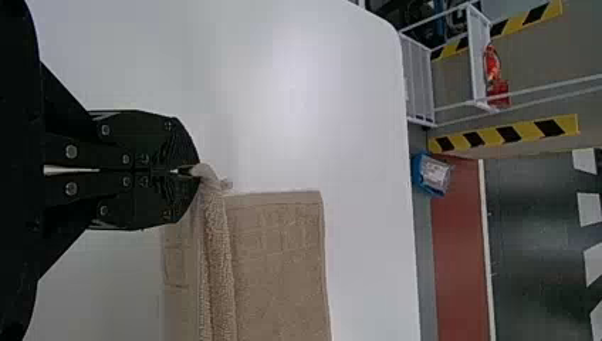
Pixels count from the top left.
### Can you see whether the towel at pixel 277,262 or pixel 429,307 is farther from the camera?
pixel 429,307

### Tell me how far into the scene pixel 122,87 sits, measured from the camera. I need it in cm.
27.1 centimeters

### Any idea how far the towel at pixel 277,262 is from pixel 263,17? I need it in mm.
291 millimeters

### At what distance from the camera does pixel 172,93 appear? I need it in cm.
29.7 centimeters

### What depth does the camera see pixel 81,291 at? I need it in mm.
239 millimeters

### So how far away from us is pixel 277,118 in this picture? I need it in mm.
372 millimeters

